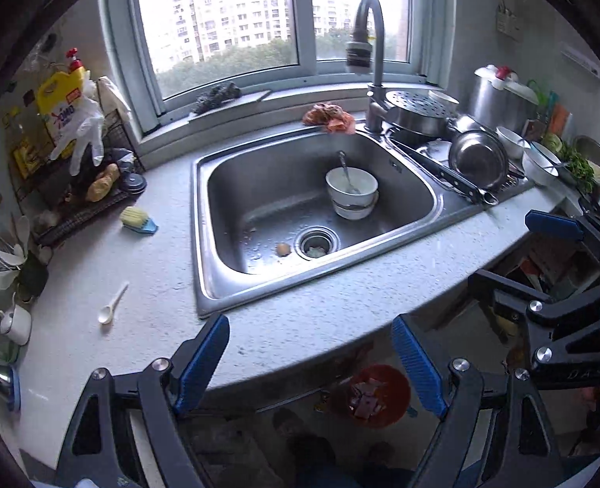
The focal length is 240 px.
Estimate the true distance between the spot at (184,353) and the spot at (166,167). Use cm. 58.0
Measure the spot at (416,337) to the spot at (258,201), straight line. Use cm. 58.5
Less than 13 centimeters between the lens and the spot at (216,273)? nope
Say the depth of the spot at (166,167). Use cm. 52.2
